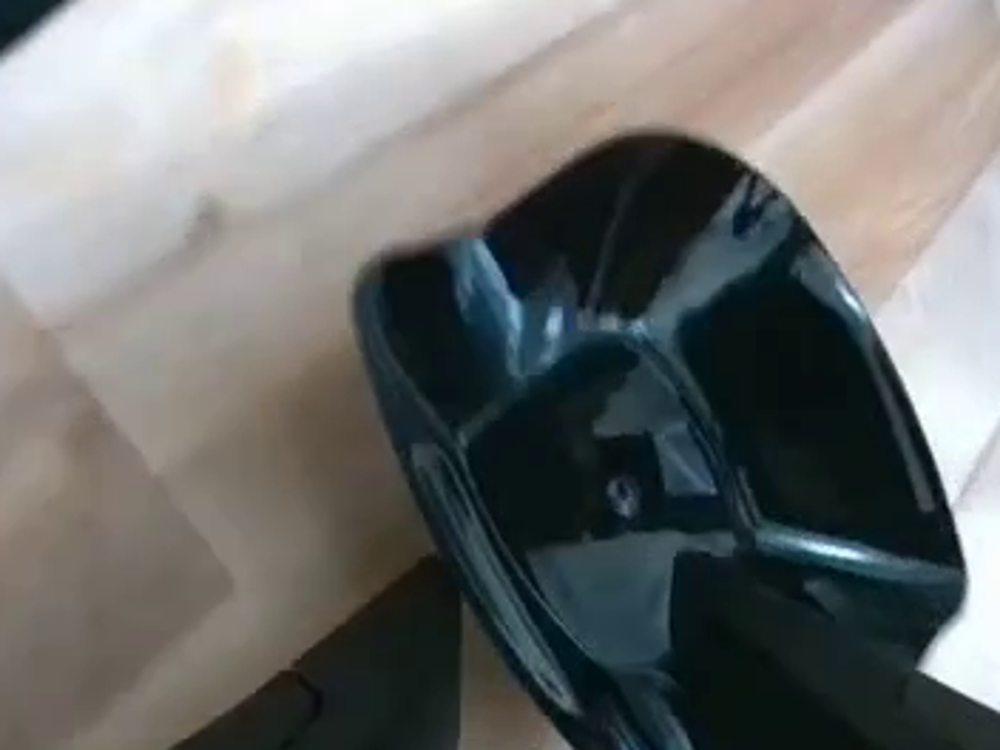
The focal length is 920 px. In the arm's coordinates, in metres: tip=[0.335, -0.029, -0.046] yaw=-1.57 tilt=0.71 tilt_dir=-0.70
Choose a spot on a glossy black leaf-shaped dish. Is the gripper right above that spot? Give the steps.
Glossy black leaf-shaped dish: pixel (643, 401)
Spot straight below the gripper: (574, 602)
Offset right in the picture ≈ 0.006 m
Offset up in the picture ≈ 0.023 m
Picture right, in the arm's axes = (cos(yaw), sin(yaw)) = (cos(-1.57), sin(-1.57)) = (0.001, -1.000)
Picture up, in the arm's axes = (-sin(yaw), cos(yaw)) = (1.000, 0.001)
Move = offset right × picture right + offset up × picture up = 0.006 × (0.001, -1.000) + 0.023 × (1.000, 0.001) = (0.023, -0.006) m
New position = tip + move = (0.335, -0.029) + (0.023, -0.006) = (0.358, -0.035) m
Distance to move = √(0.023² + (-0.006)²) = 0.024 m
Lined up (within 0.02 m)? 0.024 ≥ 0.02, so no
